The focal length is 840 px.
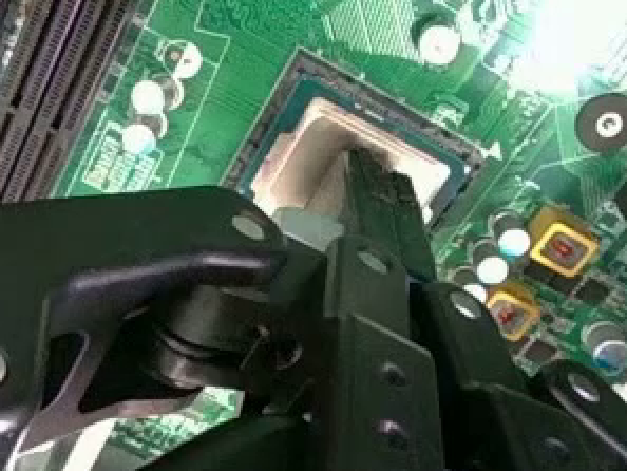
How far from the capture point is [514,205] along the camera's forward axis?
0.560ft

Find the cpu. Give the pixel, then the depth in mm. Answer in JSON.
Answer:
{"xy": [300, 174], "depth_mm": 162}

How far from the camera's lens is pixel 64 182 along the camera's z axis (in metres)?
0.170

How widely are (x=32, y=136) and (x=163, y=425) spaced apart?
78 millimetres

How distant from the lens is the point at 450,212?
6.66 inches

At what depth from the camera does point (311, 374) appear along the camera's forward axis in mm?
97

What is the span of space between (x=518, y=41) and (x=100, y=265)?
9.7 cm

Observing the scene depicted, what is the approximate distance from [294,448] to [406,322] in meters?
0.031

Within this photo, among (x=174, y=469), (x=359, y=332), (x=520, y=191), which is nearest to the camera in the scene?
(x=174, y=469)

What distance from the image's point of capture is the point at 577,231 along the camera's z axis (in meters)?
0.165

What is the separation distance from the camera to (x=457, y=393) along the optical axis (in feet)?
0.340

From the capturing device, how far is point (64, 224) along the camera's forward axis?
0.302ft

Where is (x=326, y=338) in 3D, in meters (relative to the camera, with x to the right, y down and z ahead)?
(0.001, 0.012, 0.095)

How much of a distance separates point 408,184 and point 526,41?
0.111 feet

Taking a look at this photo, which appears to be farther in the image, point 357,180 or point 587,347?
point 587,347

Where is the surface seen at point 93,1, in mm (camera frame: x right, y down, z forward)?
(-39, -41, 148)

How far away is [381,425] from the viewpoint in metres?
0.082

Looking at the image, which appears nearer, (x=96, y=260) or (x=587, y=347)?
(x=96, y=260)
